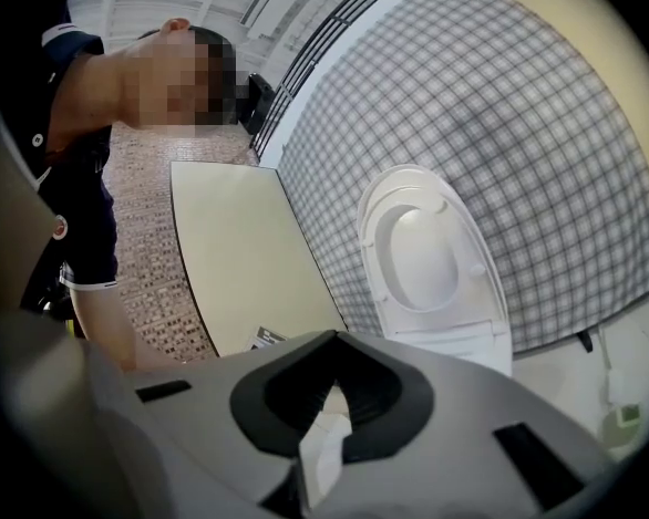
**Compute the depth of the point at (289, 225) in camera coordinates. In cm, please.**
126.9 centimeters

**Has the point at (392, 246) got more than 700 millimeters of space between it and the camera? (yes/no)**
no

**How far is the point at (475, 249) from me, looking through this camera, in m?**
0.306 meters

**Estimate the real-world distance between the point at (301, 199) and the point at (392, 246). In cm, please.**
88.3 centimeters

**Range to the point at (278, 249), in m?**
1.148 meters

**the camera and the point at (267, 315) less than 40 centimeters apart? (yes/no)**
no

